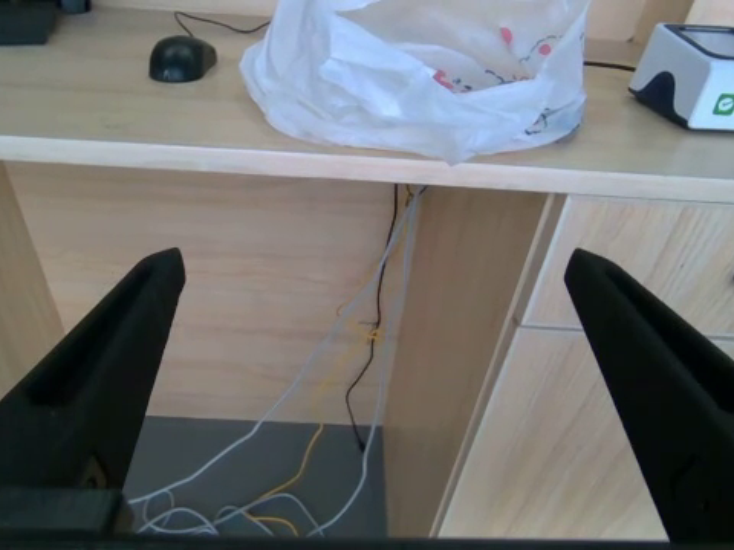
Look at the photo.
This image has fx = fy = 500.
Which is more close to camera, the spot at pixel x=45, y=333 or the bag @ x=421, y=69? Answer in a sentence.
Between the spot at pixel x=45, y=333 and the bag @ x=421, y=69, the one closer to the camera is the bag @ x=421, y=69.
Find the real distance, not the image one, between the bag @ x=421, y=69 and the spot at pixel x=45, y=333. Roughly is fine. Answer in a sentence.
As the crow flies, the bag @ x=421, y=69 to the spot at pixel x=45, y=333 is 106 centimeters.
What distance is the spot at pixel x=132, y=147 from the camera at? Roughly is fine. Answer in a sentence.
The depth of the spot at pixel x=132, y=147 is 34 centimeters.
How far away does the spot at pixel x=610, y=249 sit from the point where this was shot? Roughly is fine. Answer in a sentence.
Along the camera's viewing axis, the spot at pixel x=610, y=249 is 41 centimeters out.
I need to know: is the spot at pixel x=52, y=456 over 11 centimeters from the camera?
No.
